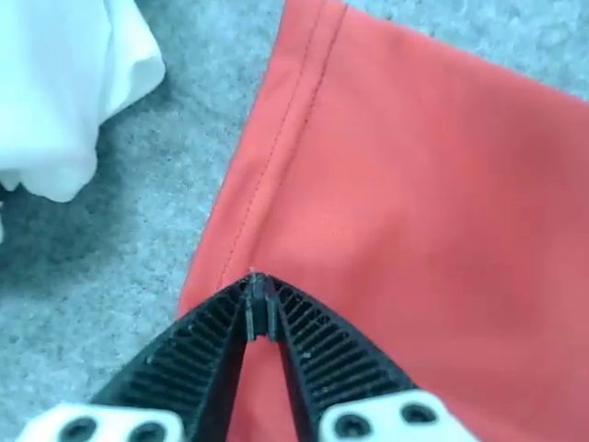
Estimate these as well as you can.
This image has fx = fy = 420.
The image puts the spot at pixel x=436, y=33 at a depth of 6 inches.
The range from the camera to the spot at pixel x=146, y=105 is 5 inches.
The scene depth at the spot at pixel x=183, y=148 is 5 inches.
The distance from the camera to the spot at pixel x=490, y=103 is 5 inches.
The direct distance between the spot at pixel x=525, y=411 and the spot at pixel x=146, y=105 works out to 6 inches.
The spot at pixel x=68, y=236 sits 5 inches from the camera.
